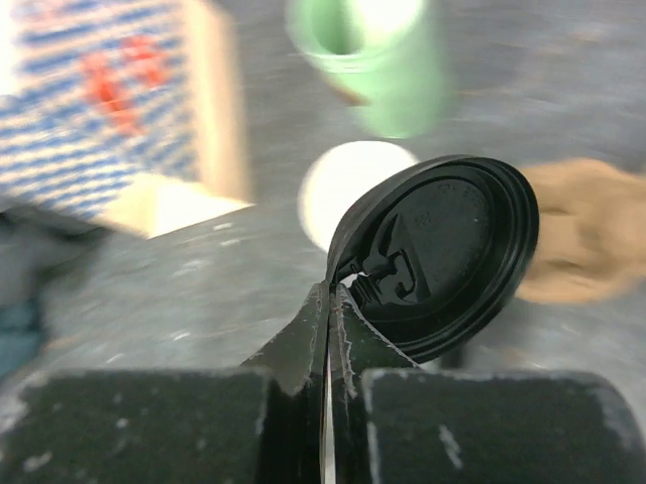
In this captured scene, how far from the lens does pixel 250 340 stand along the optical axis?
0.497 metres

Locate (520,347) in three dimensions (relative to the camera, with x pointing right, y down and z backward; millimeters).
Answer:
(179, 95, -388)

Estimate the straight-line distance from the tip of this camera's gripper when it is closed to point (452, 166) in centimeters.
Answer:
7.2

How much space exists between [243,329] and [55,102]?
28.9 centimetres

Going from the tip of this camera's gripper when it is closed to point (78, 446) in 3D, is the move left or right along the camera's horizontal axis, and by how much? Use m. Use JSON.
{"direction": "left", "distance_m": 0.020}

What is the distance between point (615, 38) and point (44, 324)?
0.780 m

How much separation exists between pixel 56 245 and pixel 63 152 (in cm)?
20.0

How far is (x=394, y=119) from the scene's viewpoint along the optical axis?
43.2 centimetres

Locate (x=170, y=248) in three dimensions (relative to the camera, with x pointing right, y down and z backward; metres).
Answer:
(-0.197, 0.009, -0.568)

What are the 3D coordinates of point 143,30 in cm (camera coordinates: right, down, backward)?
(-17.7, -21.0, -43.5)

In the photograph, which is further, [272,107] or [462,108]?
[272,107]

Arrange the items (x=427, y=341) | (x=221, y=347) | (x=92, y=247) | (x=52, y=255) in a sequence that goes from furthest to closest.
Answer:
(x=92, y=247), (x=52, y=255), (x=221, y=347), (x=427, y=341)

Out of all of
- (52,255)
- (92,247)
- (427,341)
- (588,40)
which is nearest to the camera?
(427,341)

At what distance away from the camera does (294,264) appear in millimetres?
493

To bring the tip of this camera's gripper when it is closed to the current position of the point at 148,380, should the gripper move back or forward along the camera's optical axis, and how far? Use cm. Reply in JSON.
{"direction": "back", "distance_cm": 11.5}

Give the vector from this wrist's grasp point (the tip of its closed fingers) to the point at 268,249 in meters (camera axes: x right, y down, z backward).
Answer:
(-0.065, -0.008, -0.360)

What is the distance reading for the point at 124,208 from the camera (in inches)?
19.72

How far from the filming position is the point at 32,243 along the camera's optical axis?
21.43 inches

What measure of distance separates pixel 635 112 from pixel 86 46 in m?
0.483

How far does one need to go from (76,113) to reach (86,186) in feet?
0.371

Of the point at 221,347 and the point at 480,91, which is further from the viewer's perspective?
the point at 221,347

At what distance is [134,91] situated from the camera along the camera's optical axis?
405 millimetres

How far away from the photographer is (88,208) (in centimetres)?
46.9

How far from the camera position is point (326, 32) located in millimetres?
379

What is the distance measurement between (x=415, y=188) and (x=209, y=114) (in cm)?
40.3

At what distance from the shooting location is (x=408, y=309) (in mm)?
189

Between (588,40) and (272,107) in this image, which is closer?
(588,40)
